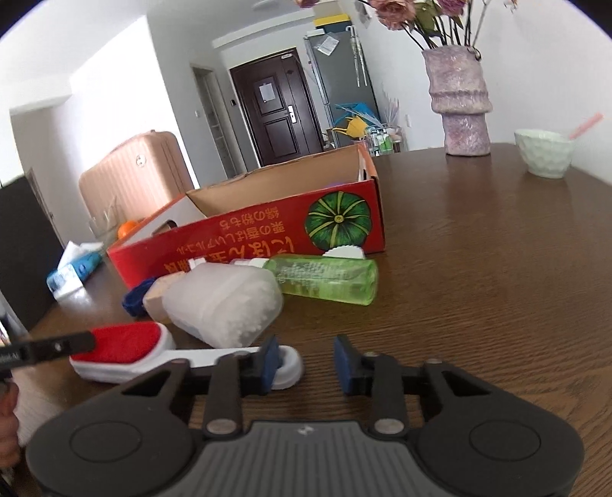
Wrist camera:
nearer the camera? the point at column 162, row 82 or the green bottle located at column 325, row 281
The green bottle located at column 325, row 281

The green bottle located at column 325, row 281 is how far from the point at column 360, row 160?
28.3 cm

Straight-line distance, the point at column 305, row 324 to the point at column 465, row 338?
11.1 cm

